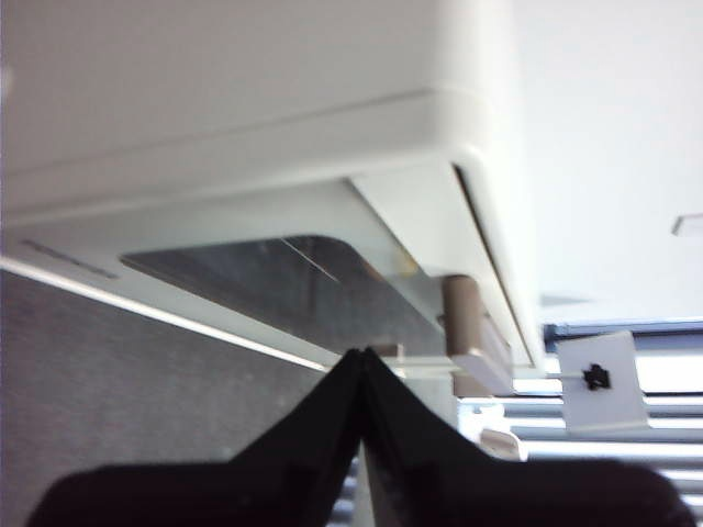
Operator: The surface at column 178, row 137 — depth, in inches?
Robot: 4.4
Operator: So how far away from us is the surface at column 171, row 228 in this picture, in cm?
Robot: 13.3
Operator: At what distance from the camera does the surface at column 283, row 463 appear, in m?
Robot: 0.076
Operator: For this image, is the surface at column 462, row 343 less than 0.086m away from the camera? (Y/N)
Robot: N
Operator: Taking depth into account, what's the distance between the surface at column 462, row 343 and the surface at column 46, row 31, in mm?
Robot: 148
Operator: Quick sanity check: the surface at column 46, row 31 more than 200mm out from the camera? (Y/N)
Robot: N
